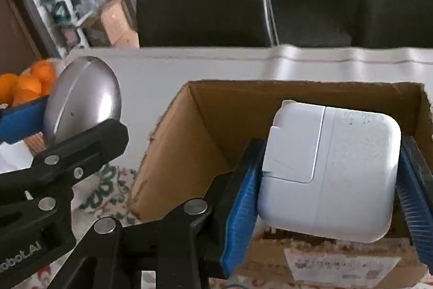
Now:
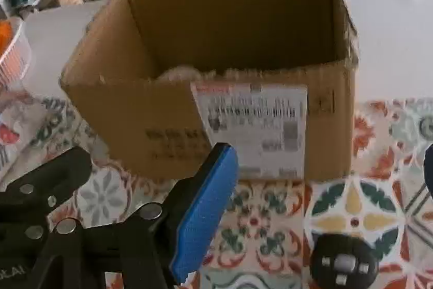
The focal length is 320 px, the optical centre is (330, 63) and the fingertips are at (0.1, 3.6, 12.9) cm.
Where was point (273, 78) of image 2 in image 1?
[373, 252]
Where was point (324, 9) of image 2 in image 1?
[407, 126]
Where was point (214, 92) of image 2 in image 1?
[308, 254]
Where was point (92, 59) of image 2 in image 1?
[159, 172]
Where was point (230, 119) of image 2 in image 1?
[318, 265]
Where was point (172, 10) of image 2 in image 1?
[243, 112]
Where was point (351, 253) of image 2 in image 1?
out of view
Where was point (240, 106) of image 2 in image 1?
[331, 262]
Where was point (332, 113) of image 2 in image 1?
[419, 266]
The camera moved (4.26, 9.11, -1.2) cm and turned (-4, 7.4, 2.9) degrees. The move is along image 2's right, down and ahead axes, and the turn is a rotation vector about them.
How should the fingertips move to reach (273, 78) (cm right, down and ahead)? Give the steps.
Same point in image 1: (373, 252)
Lens distortion: too large to triangulate
Depth ~ 18.6 cm
Right of the camera = (x - centre x) * depth / focal length = (273 - 330) * 18.6 / 320 = -3.3 cm
Down from the camera = (y - centre y) * depth / focal length = (78 - 63) * 18.6 / 320 = 0.9 cm
From the fingertips = (right, down, depth) - fingertips = (-3.3, 0.9, 18.6) - (0.1, 3.6, 12.9) = (-3.4, -2.7, 5.7) cm
Would closing now pinch that exact spot? no
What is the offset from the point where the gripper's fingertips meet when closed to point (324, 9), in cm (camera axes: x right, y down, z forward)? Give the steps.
Same point in image 1: (407, 126)
Lens distortion: small
Corrected for the turn = (407, 126) rotated by (4, -7.4, -2.9) degrees = (366, 99)
Shift in y = 99 - 9 = 90 px
Pixels from centre = 99 - 63 = 36 px
Depth = (focal length * move down - pixels from centre * move ahead) / shift = (320 * 9.11 - 36 * (-1.2)) / 90 = (2915.2 - (-43.2)) / 90 = 2958.4 / 90 = 32.9 cm
Right of the camera = (x - centre x) * depth / focal length = (324 - 330) * 32.9 / 320 = -0.6 cm
Down from the camera = (y - centre y) * depth / focal length = (9 - 63) * 32.9 / 320 = -5.6 cm
From the fingertips = (right, down, depth) - fingertips = (-0.6, -5.6, 32.9) - (0.1, 3.6, 12.9) = (-0.7, -9.2, 20.0) cm
Would closing now pinch that exact spot? no
